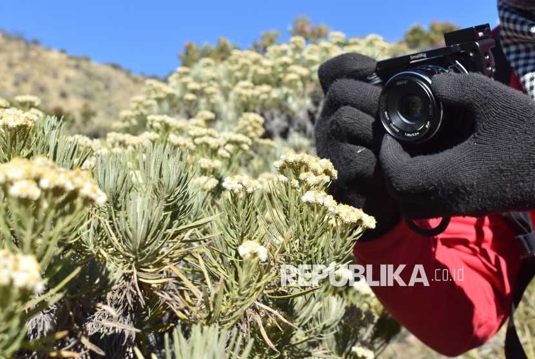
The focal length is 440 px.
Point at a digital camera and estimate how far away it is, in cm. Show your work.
Pixel: (415, 84)
Opposite edges: (384, 126), (490, 29)
Apparent size = √((490 − 384)² + (126 − 29)²) = 144 px
True size ≈ 13.0 cm
Distance from the camera = focal length × true size / apparent size = 440 × 13.0 / 144 = 39.7 cm
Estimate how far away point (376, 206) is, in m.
0.428
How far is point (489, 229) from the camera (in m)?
0.549
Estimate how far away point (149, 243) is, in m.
0.258
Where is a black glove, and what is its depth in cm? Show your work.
Pixel: (354, 139)
Opposite edges: (339, 56), (374, 237)
Apparent size = √((374 − 339)² + (237 − 56)²) = 184 px
True size ≈ 17.2 cm
Distance from the camera = focal length × true size / apparent size = 440 × 17.2 / 184 = 41.1 cm
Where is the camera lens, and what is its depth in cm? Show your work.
Pixel: (411, 104)
Opposite edges: (407, 141), (415, 66)
Apparent size = √((415 − 407)² + (141 − 66)²) = 75 px
True size ≈ 6.6 cm
Distance from the camera = focal length × true size / apparent size = 440 × 6.6 / 75 = 38.7 cm
